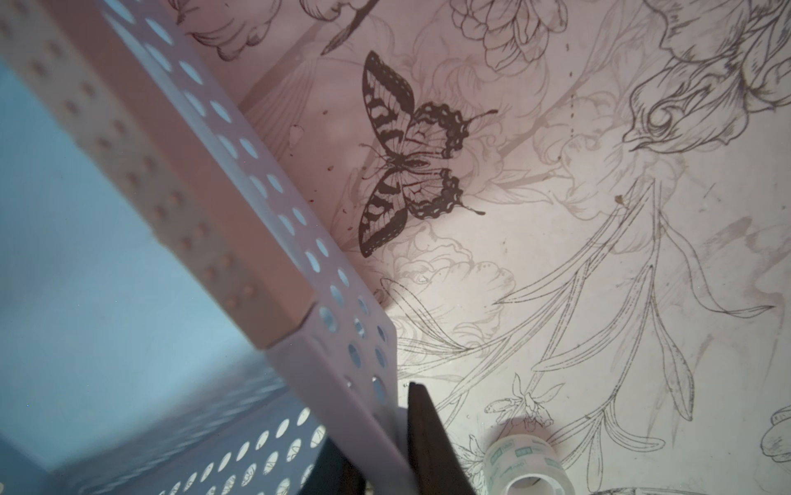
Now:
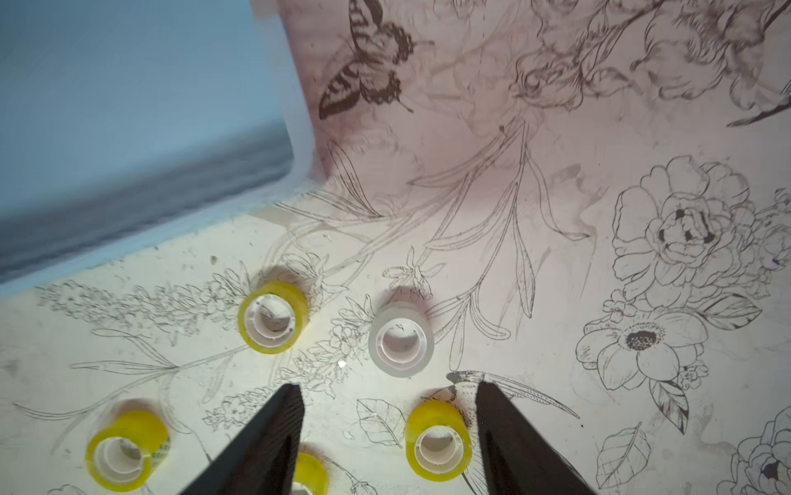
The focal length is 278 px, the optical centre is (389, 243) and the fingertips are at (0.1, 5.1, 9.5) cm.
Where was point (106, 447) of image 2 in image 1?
out of view
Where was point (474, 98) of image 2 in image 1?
[571, 169]
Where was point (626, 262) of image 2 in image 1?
out of view
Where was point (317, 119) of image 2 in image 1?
[360, 259]
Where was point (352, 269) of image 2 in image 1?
[446, 413]
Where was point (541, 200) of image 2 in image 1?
[692, 278]
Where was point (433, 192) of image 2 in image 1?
[532, 306]
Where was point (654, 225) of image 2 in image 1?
out of view
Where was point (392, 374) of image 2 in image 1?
out of view
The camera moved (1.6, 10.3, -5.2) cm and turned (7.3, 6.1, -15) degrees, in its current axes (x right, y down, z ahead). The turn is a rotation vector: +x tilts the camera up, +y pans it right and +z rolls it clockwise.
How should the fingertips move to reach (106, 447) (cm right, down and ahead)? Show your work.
In image 1: out of view, so can't triangulate
Estimated depth ≈ 20.9 cm
Right of the camera ≈ -21.4 cm
Down from the camera ≈ 14.4 cm
Offset = (right, down, depth) - fingertips = (-21.4, 14.4, 20.9) - (0.1, 5.1, 9.5) = (-21.5, 9.3, 11.4) cm
Between the fingers? no
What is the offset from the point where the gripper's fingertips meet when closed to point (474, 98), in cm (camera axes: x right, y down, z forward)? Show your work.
In image 1: (571, 169)
Lens distortion: small
Corrected for the turn = (571, 169) rotated by (-7.3, -6.1, 15) degrees = (537, 251)
Parallax in y = 251 - 98 = 153 px
Pixels from centre = 251 - 243 = 8 px
Depth = (focal length * move down - pixels from centre * move ahead) / parallax = (278 * 10.3 - 8 * (-5.2)) / 153 = (2863.4 - (-41.6)) / 153 = 2905 / 153 = 19.0 cm
Right of the camera ≈ 5.9 cm
Down from the camera ≈ -9.3 cm
Offset = (right, down, depth) - fingertips = (5.9, -9.3, 19.0) - (0.1, 5.1, 9.5) = (5.8, -14.4, 9.5) cm
Between the fingers? no
